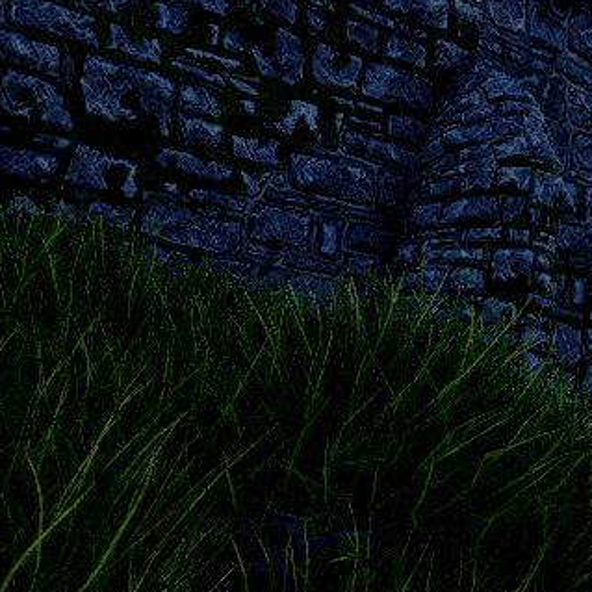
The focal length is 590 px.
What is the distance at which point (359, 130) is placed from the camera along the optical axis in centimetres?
883

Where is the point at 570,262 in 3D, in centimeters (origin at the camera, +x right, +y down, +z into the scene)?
(461, -47, 1052)

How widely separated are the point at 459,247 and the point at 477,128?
5.54 feet

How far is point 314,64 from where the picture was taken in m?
8.59

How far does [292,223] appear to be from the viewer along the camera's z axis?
8312mm

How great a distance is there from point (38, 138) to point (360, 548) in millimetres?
6287

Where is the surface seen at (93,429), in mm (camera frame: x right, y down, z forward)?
(-765, 510, 2146)

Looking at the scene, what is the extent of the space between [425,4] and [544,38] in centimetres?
230

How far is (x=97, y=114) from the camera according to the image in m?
7.29

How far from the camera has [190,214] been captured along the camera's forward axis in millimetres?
7701

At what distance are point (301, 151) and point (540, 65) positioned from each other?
4582mm

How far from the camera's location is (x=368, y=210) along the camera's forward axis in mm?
8844

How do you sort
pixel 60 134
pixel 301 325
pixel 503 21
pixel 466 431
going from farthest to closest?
1. pixel 503 21
2. pixel 60 134
3. pixel 301 325
4. pixel 466 431

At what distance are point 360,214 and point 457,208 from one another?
1308 mm

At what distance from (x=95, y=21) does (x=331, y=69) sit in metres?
3.11

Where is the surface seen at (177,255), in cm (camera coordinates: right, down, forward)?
(-152, -46, 759)

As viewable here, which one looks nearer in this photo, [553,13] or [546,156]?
[546,156]

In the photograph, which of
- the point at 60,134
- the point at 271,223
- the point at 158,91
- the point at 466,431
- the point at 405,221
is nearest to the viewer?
the point at 466,431

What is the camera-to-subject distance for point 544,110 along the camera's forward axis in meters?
10.4

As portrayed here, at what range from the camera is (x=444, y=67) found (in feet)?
31.3

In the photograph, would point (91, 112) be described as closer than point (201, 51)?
Yes

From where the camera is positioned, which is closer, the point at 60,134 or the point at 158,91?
the point at 60,134

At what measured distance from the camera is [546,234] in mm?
8349
